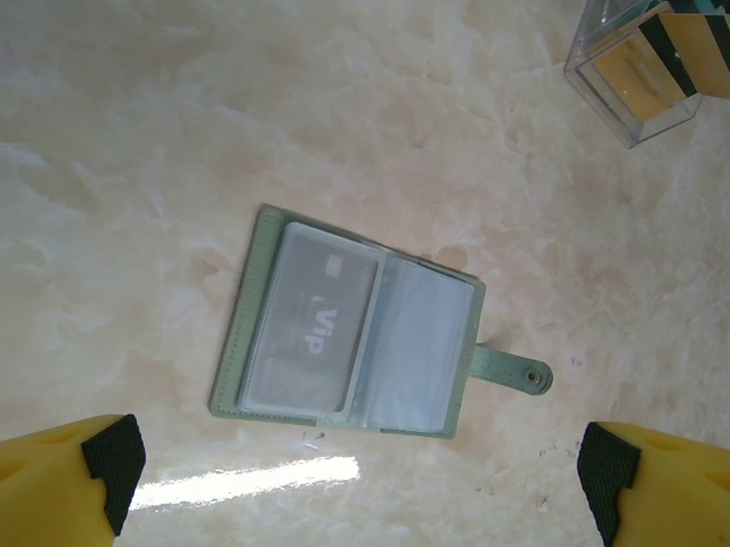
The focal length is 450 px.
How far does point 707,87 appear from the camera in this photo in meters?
0.342

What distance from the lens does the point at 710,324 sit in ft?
1.594

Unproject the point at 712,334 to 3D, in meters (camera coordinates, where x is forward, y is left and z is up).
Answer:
(0.490, -0.392, -0.063)

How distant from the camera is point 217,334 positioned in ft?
0.703

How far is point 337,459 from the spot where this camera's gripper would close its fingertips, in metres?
0.171

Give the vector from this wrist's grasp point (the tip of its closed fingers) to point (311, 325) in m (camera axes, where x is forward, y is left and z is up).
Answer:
(0.138, 0.024, 0.010)

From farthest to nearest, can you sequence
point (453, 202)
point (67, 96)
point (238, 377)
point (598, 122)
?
1. point (598, 122)
2. point (453, 202)
3. point (238, 377)
4. point (67, 96)

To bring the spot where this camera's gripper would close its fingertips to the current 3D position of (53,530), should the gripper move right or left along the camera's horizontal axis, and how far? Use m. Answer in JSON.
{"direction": "left", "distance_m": 0.048}

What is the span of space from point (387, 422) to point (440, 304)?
77mm

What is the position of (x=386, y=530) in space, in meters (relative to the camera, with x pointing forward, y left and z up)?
(0.270, -0.017, -0.153)

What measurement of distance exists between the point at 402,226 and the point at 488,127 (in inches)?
3.94

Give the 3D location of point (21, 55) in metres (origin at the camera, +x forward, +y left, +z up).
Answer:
(0.172, 0.130, 0.086)

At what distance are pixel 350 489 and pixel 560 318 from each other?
208mm

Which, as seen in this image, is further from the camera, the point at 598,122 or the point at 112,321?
the point at 598,122

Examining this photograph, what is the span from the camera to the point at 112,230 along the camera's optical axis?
19.0 cm

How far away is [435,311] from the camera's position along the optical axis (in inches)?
10.76

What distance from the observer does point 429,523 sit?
0.287m

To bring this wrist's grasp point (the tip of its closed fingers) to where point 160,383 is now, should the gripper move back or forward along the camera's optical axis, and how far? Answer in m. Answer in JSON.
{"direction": "forward", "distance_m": 0.108}

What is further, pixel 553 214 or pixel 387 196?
pixel 553 214

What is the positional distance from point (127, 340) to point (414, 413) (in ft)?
0.534

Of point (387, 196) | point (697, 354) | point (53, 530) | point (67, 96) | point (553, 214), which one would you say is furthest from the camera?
point (697, 354)

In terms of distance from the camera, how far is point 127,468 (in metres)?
0.089

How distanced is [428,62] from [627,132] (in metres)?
0.225

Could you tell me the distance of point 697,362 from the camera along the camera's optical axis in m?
0.475

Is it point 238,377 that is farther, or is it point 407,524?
point 407,524

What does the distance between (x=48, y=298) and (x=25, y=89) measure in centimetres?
8.2

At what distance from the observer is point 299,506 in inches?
9.43
